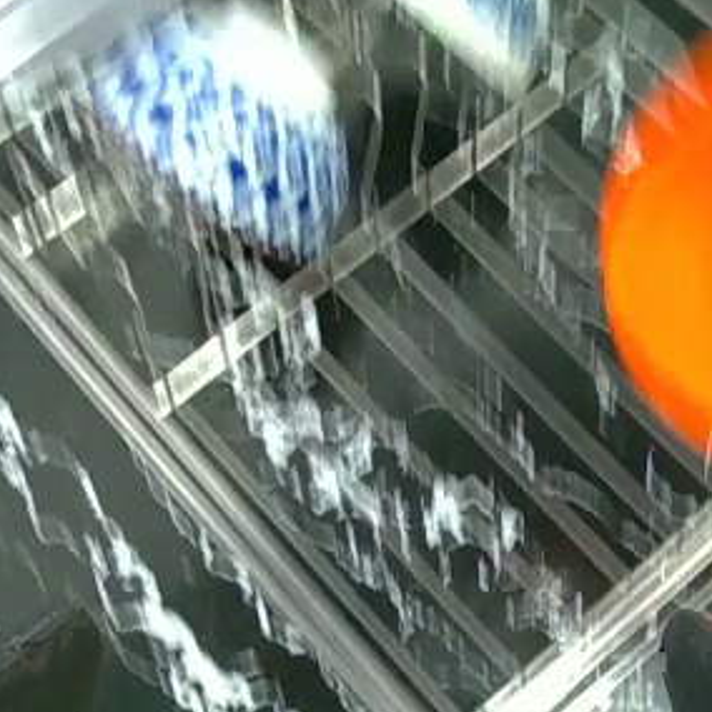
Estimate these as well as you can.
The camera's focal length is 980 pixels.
I'm curious how wide the blue-and-white bowl located at column 219, row 101 is. Say it as you would aloud.
Answer: four inches
What's the camera depth reading for the dish rack located at column 402, row 427? Say it as you would aloud.
Answer: eighteen inches
